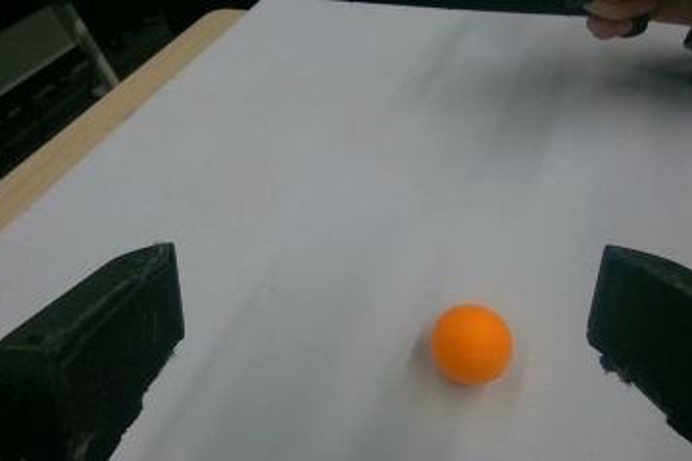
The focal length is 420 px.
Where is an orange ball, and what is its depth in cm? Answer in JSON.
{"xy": [471, 331], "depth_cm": 20.4}
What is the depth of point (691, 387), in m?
0.067
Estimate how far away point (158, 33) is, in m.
2.065
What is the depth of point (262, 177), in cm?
34.5
